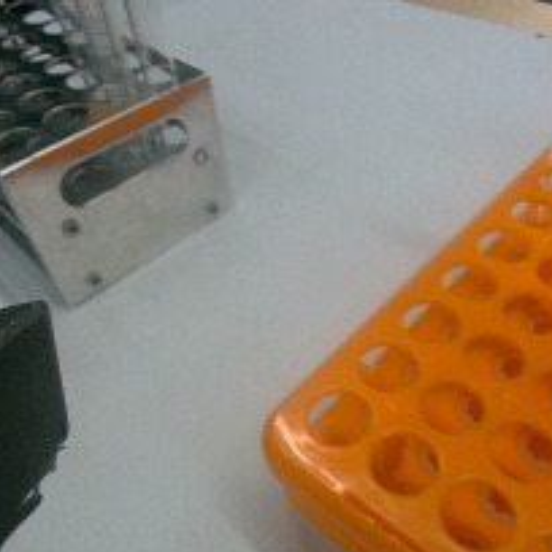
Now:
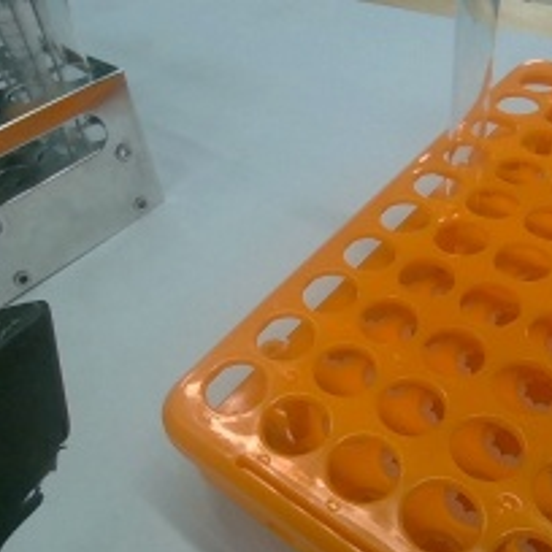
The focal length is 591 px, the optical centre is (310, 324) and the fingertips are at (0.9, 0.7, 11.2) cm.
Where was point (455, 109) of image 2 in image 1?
out of view
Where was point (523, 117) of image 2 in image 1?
out of view
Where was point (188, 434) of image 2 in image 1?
[290, 462]
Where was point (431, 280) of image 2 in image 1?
[537, 316]
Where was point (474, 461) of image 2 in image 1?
out of view
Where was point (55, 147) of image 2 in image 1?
[129, 147]
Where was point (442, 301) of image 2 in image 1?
[549, 340]
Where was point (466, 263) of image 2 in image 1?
out of view
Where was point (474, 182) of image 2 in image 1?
out of view
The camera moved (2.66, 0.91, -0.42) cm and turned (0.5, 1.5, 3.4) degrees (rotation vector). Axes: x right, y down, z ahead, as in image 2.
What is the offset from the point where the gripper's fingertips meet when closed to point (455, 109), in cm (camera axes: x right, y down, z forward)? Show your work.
In image 1: out of view, so can't triangulate
Depth by eye ≈ 22.6 cm
Right of the camera = (x − centre x) × depth / focal length = (455 − 310) × 22.6 / 591 = 5.5 cm
Down from the camera = (y − centre y) × depth / focal length = (109 − 324) × 22.6 / 591 = -8.2 cm
From the fingertips = (right, down, depth) − fingertips = (5.5, -8.2, 22.6) − (0.9, 0.7, 11.2) = (4.6, -8.9, 11.4) cm
If I closed now, would that point be between the fingertips? no
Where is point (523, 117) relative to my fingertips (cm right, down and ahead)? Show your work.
In image 1: out of view, so can't triangulate
Depth by eye ≈ 24.5 cm
Right of the camera = (x − centre x) × depth / focal length = (523 − 310) × 24.5 / 591 = 8.8 cm
Down from the camera = (y − centre y) × depth / focal length = (117 − 324) × 24.5 / 591 = -8.6 cm
From the fingertips = (right, down, depth) − fingertips = (8.8, -8.6, 24.5) − (0.9, 0.7, 11.2) = (7.9, -9.3, 13.3) cm
If I closed now, would that point be between the fingertips? no
